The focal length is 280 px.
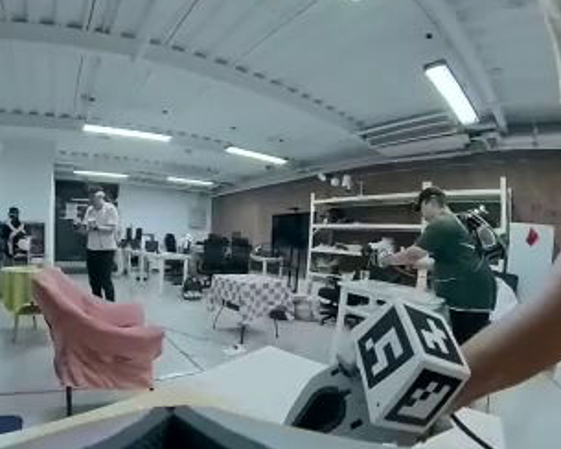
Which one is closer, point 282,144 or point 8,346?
point 8,346

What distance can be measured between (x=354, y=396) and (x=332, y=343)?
3218 mm

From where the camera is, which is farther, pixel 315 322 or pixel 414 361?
pixel 315 322

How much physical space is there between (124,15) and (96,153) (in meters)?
3.156

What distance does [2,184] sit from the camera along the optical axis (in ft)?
10.144

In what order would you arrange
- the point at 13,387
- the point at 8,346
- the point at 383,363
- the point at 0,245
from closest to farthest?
the point at 383,363, the point at 13,387, the point at 8,346, the point at 0,245

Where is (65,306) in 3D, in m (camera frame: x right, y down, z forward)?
(-0.913, 0.348, 0.919)

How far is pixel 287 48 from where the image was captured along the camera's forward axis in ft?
8.654

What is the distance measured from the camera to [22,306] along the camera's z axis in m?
1.647

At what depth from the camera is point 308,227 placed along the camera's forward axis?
5.472m

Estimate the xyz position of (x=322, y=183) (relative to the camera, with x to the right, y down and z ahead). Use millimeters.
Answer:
(823, -794, 5735)

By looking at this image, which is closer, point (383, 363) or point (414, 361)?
point (414, 361)

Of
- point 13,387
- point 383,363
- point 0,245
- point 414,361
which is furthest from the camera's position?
point 0,245

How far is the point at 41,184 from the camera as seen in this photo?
140.45 inches

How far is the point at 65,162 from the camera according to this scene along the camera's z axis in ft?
12.963

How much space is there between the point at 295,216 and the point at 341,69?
298.7 centimetres

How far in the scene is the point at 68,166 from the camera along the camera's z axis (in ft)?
13.097

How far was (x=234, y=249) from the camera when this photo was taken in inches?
214.44

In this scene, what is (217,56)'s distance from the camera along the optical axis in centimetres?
263.9

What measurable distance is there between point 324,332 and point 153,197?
12.303 ft

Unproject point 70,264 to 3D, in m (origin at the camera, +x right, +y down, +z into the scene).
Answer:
(-3.778, 0.649, 4.070)

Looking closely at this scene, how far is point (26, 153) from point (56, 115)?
1148 mm

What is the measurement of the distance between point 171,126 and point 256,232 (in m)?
2.629
